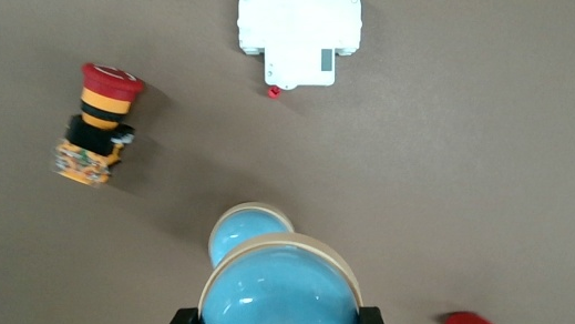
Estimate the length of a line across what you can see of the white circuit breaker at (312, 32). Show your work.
Physical size ≈ 7.6 cm
Edges: (239, 32), (360, 32)
Size in pixels = 360 - 239 = 121 px
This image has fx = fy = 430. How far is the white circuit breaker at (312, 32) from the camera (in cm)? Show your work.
Distance = focal length · physical size / size in pixels = 430 · 7.6 / 121 = 27.0 cm
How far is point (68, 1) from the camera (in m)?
0.292
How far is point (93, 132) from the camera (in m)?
0.282
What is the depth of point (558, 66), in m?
0.314
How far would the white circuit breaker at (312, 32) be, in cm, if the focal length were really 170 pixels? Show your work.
Distance = focal length · physical size / size in pixels = 170 · 7.6 / 121 = 10.7 cm
